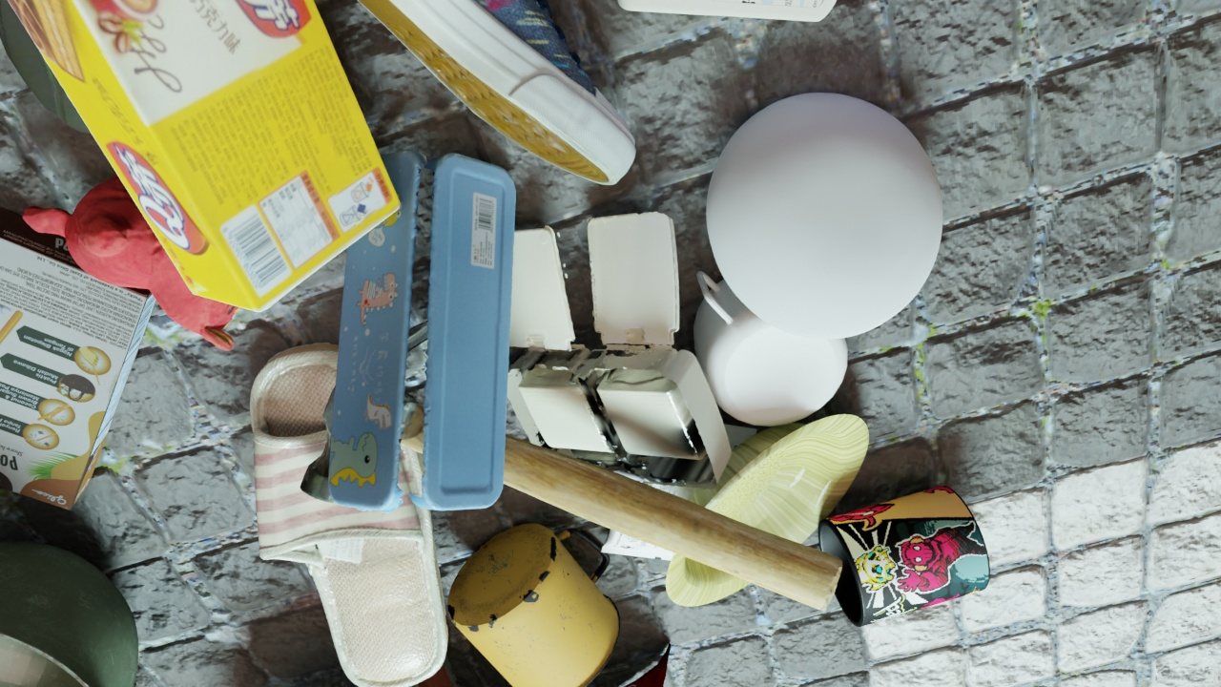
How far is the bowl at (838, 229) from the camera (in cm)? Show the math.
Opposite edges: (820, 92), (820, 338)
Actual size ≈ 14.4 cm
Size in pixels = 338 − 92 = 246 px
Focal length ≈ 880 px
Distance from the camera = focal length × actual size / size in pixels = 880 × 14.4 / 246 = 51.5 cm
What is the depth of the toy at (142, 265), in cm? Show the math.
Opposite edges: (57, 208), (232, 349)
Actual size ≈ 13.1 cm
Size in pixels = √((232 − 57)² + (349 − 208)²) = 225 px
Distance from the camera = focal length × actual size / size in pixels = 880 × 13.1 / 225 = 51.2 cm
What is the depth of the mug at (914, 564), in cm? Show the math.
Opposite edges: (835, 590), (986, 547)
Actual size ≈ 12.2 cm
Size in pixels = √((986 − 835)² + (590 − 547)²) = 157 px
Distance from the camera = focal length × actual size / size in pixels = 880 × 12.2 / 157 = 68.4 cm
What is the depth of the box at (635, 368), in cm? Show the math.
Opposite edges: (644, 212), (644, 482)
Actual size ≈ 17.4 cm
Size in pixels = 482 − 212 = 270 px
Distance from the camera = focal length × actual size / size in pixels = 880 × 17.4 / 270 = 56.7 cm
